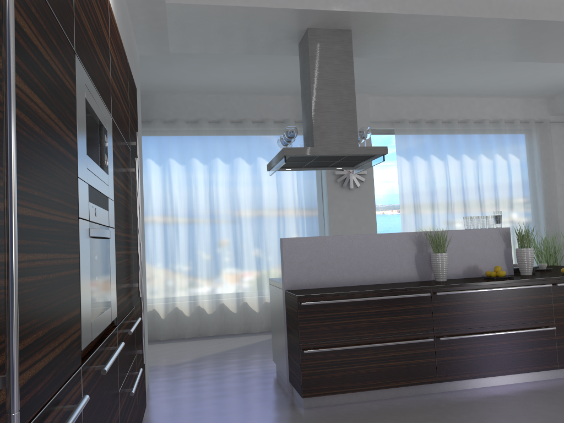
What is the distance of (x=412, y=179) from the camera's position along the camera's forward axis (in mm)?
7627

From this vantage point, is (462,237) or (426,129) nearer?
(462,237)

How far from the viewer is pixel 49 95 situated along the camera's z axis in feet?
4.13

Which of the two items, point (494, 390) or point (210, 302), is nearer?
point (494, 390)

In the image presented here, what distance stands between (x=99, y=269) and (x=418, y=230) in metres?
6.39

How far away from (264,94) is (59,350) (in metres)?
6.41

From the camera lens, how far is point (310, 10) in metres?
4.11

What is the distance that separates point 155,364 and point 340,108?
3.39 meters

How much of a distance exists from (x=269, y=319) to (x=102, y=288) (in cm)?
534

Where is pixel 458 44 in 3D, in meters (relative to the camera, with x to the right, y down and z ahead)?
(1.81, -1.71, 5.01)

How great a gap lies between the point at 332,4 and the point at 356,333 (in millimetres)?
2725

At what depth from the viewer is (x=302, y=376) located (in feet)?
12.0

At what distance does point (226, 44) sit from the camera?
4734 mm

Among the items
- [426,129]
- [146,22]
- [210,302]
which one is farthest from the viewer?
[426,129]

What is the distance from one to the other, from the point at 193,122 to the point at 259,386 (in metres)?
4.10

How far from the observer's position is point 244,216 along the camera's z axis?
7.12 meters

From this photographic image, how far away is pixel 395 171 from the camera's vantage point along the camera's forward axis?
783 centimetres

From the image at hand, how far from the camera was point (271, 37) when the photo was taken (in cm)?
462

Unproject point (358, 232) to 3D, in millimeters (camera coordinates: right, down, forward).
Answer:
(1155, 319, 7344)

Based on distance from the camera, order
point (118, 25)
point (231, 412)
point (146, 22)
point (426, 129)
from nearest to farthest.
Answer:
point (118, 25) → point (231, 412) → point (146, 22) → point (426, 129)

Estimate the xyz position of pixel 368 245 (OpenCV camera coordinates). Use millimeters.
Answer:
(765, 300, 4333)

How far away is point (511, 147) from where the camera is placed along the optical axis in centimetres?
807

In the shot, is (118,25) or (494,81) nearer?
(118,25)
